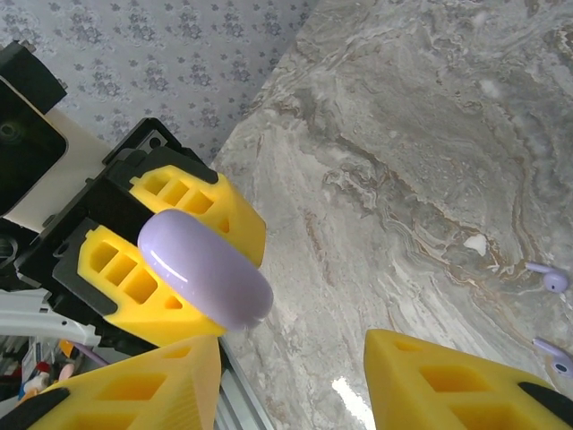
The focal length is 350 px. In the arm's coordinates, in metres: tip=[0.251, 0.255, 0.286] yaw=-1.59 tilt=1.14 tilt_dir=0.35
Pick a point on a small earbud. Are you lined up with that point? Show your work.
Small earbud: pixel (556, 281)
Going straight down, the gripper lands at: (506, 403)
Offset right in the image ≈ 0.063 m
Offset up in the image ≈ 0.080 m
Image right, in the arm's axes = (cos(yaw), sin(yaw)) = (cos(-1.59), sin(-1.59)) = (-0.019, -1.000)
Image up, in the arm's axes = (-sin(yaw), cos(yaw)) = (1.000, -0.019)
Move = offset right × image right + offset up × image up = 0.063 × (-0.019, -1.000) + 0.080 × (1.000, -0.019) = (0.079, -0.065) m
Goal = tip + move = (0.251, 0.255) + (0.079, -0.065) = (0.330, 0.190) m
Length of the move = √(0.079² + (-0.065)²) = 0.102 m
Lined up (within 0.02 m)? 0.102 ≥ 0.02, so no
